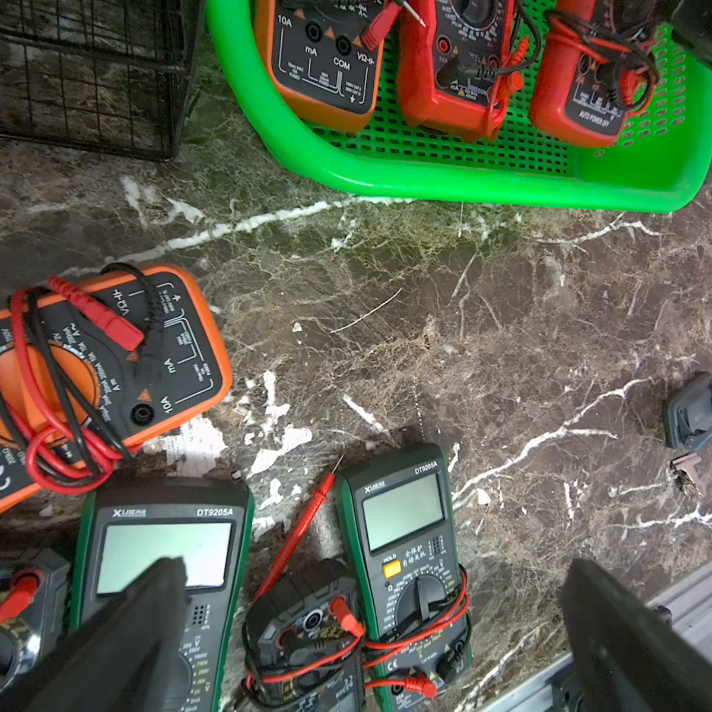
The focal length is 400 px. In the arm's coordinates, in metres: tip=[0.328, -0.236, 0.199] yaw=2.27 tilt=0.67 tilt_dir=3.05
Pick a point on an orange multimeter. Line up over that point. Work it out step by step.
Orange multimeter: at (64, 378)
Where the gripper would land: (234, 435)
Error right in the picture ≈ -0.080 m
Error up in the picture ≈ 0.040 m
Picture right, in the arm's axes = (cos(yaw), sin(yaw)) = (cos(2.27), sin(2.27)) = (-0.644, 0.765)
Picture up, in the arm's axes = (-sin(yaw), cos(yaw)) = (-0.765, -0.644)
Move = error right × picture right + error up × picture up = -0.080 × (-0.644, 0.765) + 0.040 × (-0.765, -0.644) = (0.021, -0.087) m
Goal = tip + move = (0.328, -0.236) + (0.021, -0.087) = (0.349, -0.323) m
Distance to move = √(0.021² + (-0.087)²) = 0.089 m
Already lined up (within 0.02 m)? 0.089 ≥ 0.02, so no
